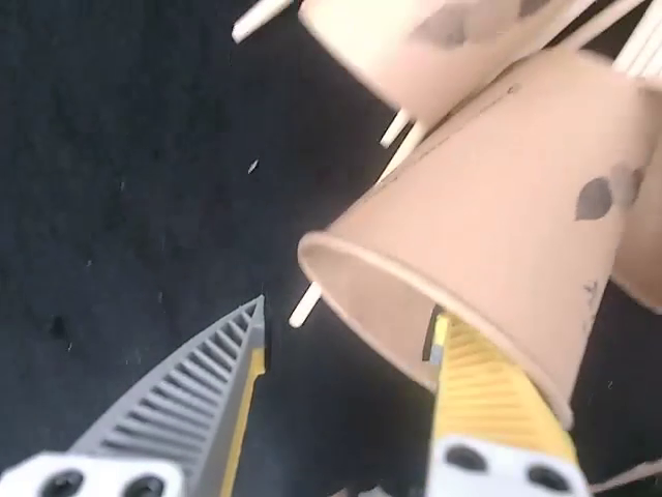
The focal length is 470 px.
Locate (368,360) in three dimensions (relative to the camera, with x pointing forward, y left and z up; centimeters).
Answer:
(20.0, -2.1, -5.1)

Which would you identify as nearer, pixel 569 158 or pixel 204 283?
pixel 569 158

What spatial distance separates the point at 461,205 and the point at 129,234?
131 millimetres

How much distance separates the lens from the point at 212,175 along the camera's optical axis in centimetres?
18.2

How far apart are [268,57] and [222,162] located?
42 millimetres

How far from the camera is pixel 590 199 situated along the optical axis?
0.114 m

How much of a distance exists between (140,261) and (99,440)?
11.7cm

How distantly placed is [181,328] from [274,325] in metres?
0.039

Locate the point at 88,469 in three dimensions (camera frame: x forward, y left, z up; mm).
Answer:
(71, 35, -34)

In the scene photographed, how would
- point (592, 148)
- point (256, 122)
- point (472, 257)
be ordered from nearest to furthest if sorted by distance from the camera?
point (472, 257), point (592, 148), point (256, 122)

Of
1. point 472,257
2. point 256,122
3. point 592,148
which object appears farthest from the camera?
point 256,122

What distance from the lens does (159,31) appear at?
0.554ft

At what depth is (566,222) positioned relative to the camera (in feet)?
0.351

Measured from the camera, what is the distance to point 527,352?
9.3 centimetres

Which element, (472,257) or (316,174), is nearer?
(472,257)

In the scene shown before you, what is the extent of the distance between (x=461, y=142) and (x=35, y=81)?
0.152m

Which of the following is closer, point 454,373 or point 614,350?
point 454,373

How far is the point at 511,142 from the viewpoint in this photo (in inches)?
4.86

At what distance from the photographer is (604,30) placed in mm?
167

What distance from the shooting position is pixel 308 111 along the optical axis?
17.7 cm

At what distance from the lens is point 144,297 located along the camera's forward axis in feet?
0.631

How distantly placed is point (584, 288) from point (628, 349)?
4.66 inches

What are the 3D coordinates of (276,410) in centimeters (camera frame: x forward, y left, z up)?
(20.5, 1.8, -7.3)
